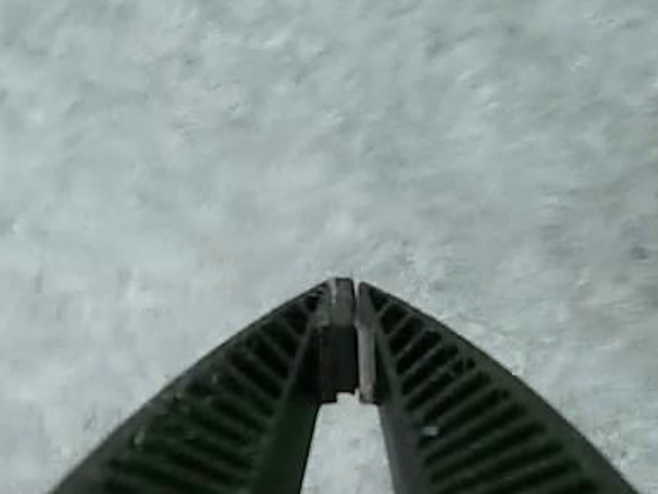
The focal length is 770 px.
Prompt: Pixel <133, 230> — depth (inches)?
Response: Its depth is about 9.0 inches.

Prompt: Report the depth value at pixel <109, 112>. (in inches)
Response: Depth: 8.7 inches.

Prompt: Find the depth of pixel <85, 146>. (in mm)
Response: Somewhere near 226 millimeters.

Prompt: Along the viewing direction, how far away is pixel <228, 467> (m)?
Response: It's 0.093 meters away.

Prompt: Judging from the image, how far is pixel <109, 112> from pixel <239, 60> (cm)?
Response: 4.2 centimeters

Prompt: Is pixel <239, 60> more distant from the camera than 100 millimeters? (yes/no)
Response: Yes

